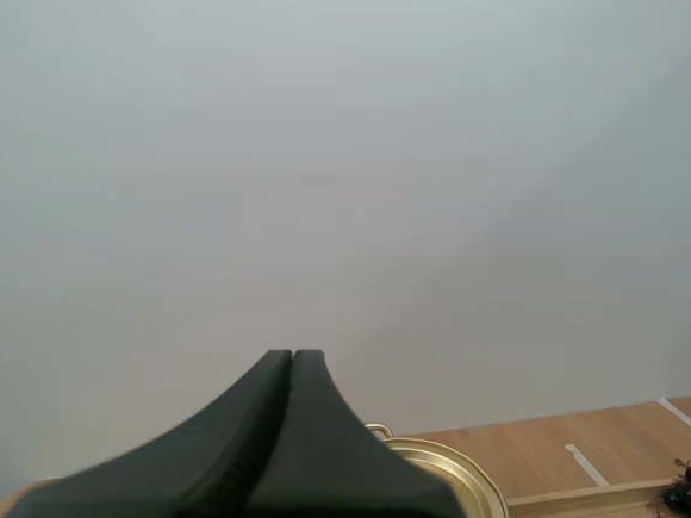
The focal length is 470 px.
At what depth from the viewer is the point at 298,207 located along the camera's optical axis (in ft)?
1.614

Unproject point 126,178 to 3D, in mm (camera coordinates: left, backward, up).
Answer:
(220, -463, 82)

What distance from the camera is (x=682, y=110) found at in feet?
1.671

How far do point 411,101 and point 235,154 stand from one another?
18.8 cm

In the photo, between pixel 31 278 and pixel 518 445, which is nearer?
pixel 31 278

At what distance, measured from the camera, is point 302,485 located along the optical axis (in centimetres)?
5.5

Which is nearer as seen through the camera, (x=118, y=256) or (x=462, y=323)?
(x=118, y=256)

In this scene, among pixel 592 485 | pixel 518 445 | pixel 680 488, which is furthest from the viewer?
pixel 518 445

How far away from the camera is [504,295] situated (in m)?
0.547

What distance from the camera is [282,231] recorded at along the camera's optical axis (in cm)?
49.7

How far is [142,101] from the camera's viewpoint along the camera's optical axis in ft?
1.459

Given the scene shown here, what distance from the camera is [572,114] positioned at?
497 mm

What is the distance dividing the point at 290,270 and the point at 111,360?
0.742 feet

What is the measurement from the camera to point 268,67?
0.448 metres

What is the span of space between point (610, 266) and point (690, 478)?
231 millimetres

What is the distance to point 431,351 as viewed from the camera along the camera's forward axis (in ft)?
1.829

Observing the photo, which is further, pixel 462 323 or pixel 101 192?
pixel 462 323

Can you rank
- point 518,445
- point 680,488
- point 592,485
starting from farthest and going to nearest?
1. point 518,445
2. point 592,485
3. point 680,488

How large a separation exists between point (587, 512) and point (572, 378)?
0.602ft

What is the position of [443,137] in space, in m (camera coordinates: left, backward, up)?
(-0.104, -0.488, 0.128)

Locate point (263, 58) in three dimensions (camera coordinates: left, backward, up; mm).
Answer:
(79, -446, 194)

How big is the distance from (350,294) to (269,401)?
435 millimetres

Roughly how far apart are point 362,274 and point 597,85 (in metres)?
0.325
